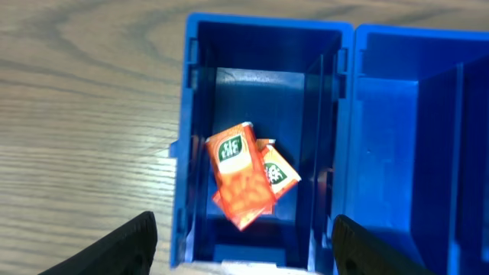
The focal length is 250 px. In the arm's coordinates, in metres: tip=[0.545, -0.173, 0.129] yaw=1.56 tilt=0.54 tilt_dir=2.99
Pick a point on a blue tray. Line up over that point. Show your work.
Blue tray: at (299, 75)
Where the gripper would land: (237, 192)
Offset right in the image ≈ 0.055 m
Offset up in the image ≈ 0.101 m
Image right, in the arm's axes = (cos(yaw), sin(yaw)) = (cos(1.56), sin(1.56)) = (0.011, 1.000)
Image up, in the arm's axes = (-sin(yaw), cos(yaw)) = (-1.000, 0.011)
Move = offset right × image right + offset up × image up = 0.055 × (0.011, 1.000) + 0.101 × (-1.000, 0.011) = (-0.100, 0.056) m
Goal = tip + move = (0.545, -0.173) + (-0.100, 0.056) = (0.445, -0.117) m
Length of the move = √((-0.100)² + 0.056²) = 0.115 m
Lined up to begin with (within 0.02 m)? 0.115 ≥ 0.02, so no
